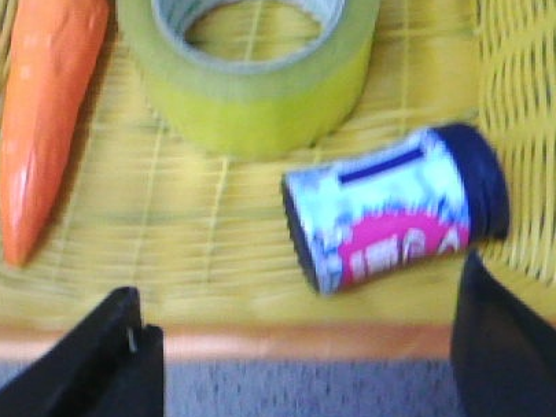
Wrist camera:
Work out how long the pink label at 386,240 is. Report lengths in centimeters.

approx. 4.1cm

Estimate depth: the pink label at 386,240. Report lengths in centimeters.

approx. 24.1cm

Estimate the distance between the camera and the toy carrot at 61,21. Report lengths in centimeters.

approx. 30.4cm

